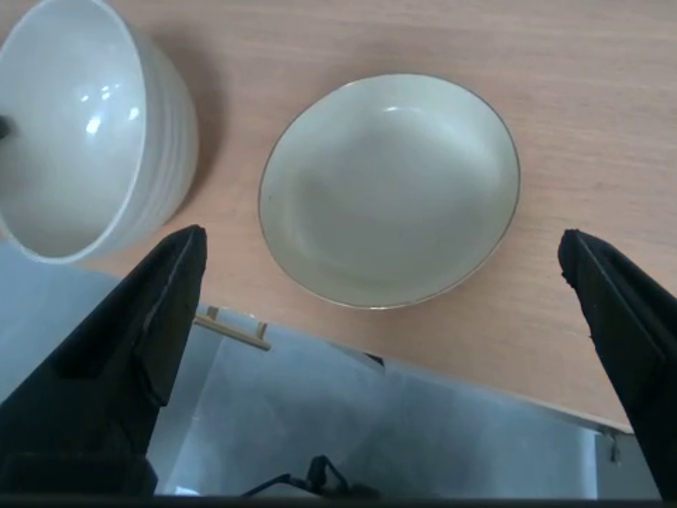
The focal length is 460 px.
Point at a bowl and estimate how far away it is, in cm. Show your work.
Location: (389, 185)
Endpoints: (261, 223), (516, 159)
Apparent span = sqrt((516 - 261)^2 + (223 - 159)^2) = 263 px
Physical span ≈ 13.6 cm
Distance from the camera = focal length * physical span / apparent span = 460 * 13.6 / 263 = 23.8 cm
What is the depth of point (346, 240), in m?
0.253
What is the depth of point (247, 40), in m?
0.312
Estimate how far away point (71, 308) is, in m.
0.705
